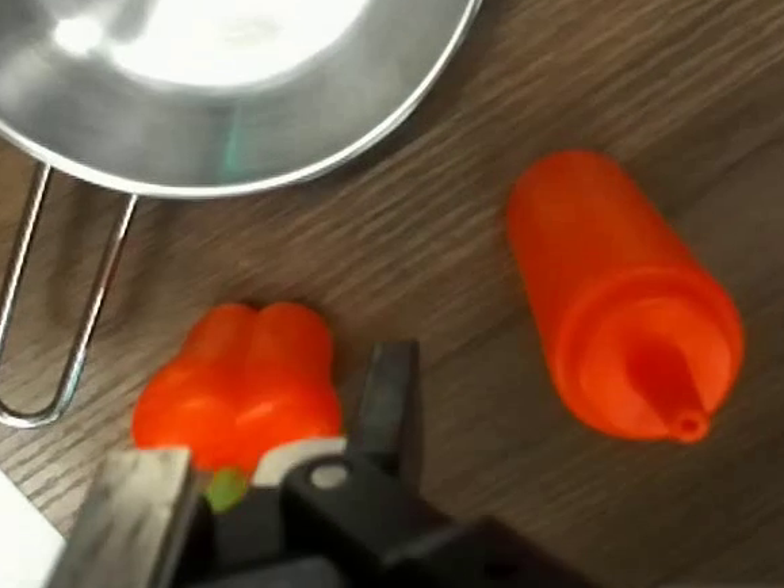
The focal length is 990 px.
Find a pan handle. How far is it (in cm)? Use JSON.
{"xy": [20, 419], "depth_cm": 25.0}
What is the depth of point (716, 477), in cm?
30.1
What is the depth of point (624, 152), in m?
0.264
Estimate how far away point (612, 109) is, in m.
0.260
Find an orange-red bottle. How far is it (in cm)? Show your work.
Position in the image: (634, 310)
Opposite edges: (547, 359), (684, 246)
Apparent size = √((684 - 547)² + (359 - 246)²) = 178 px
True size ≈ 3.6 cm
Distance = focal length · true size / apparent size = 990 · 3.6 / 178 = 20.0 cm
